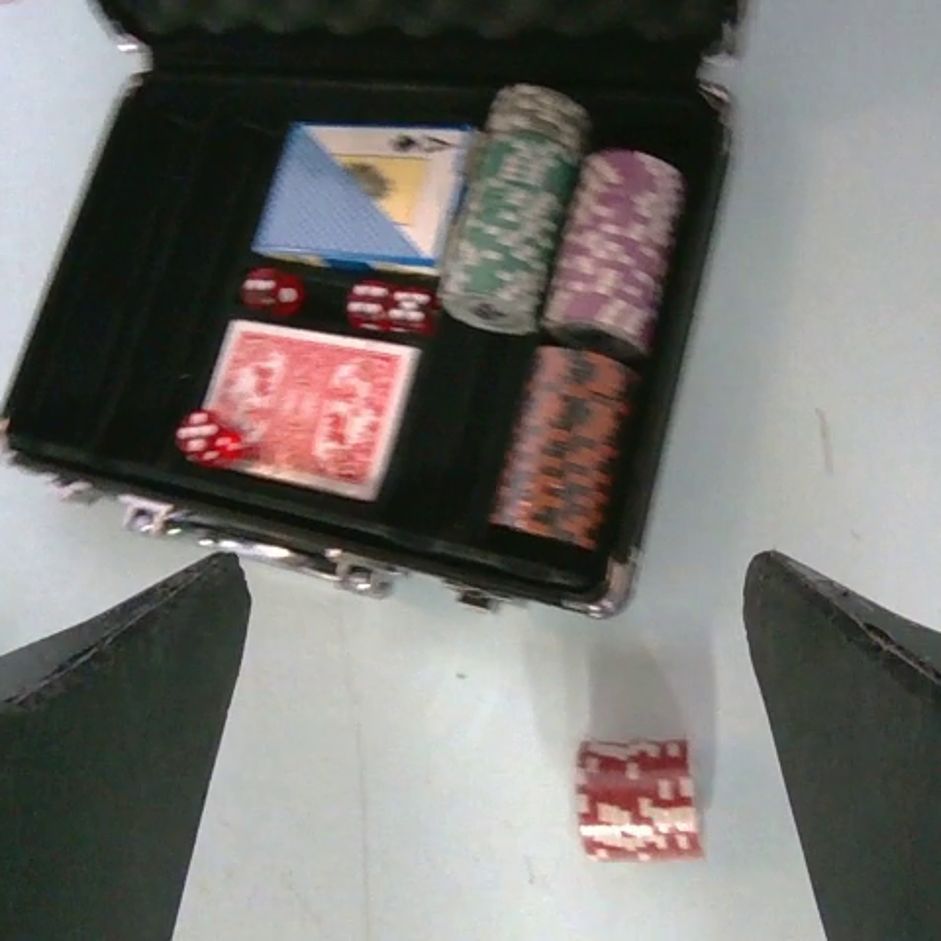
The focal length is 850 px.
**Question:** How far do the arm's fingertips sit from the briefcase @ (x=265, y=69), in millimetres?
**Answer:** 326 millimetres

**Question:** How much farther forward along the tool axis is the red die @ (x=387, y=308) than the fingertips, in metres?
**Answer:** 0.192 metres

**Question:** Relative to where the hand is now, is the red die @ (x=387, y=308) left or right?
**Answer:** left

